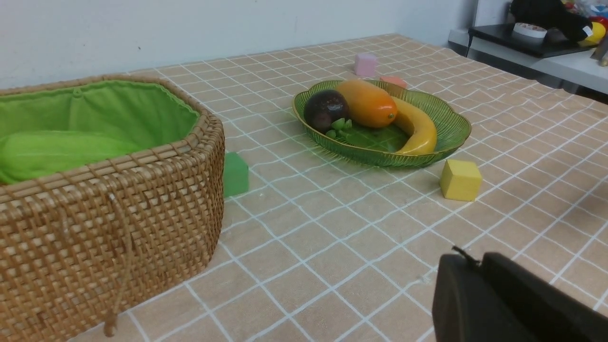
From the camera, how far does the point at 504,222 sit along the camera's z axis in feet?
1.59

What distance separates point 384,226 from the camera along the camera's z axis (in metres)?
0.46

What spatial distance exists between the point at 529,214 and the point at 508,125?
0.27 m

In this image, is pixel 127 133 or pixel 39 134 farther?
pixel 127 133

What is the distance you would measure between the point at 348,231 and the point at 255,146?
19.8cm

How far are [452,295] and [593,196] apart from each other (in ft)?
1.84

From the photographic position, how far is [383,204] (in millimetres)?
489

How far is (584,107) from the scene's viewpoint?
825mm

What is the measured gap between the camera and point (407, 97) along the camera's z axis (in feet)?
2.23

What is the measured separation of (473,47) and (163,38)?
38.83 inches

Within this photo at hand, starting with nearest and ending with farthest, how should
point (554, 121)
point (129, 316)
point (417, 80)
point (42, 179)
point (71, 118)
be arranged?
1. point (42, 179)
2. point (129, 316)
3. point (71, 118)
4. point (554, 121)
5. point (417, 80)

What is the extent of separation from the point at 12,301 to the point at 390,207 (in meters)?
0.36

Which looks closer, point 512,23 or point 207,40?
point 207,40

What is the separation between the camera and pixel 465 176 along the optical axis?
19.48 inches

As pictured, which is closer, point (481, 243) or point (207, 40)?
point (481, 243)

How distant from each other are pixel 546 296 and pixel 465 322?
0.02m

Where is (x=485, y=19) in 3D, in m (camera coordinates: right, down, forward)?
(0.583, -0.512, 1.405)

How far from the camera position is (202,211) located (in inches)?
13.26

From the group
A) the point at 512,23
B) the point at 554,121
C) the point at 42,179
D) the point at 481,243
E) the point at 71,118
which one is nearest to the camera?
the point at 42,179

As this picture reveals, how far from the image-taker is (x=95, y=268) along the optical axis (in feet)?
0.94

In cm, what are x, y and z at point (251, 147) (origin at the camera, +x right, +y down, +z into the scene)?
(-7.2, -3.9, 57.1)

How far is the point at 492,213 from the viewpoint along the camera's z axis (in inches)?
19.57

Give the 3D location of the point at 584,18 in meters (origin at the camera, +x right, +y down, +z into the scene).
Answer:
(0.861, -0.489, 1.327)
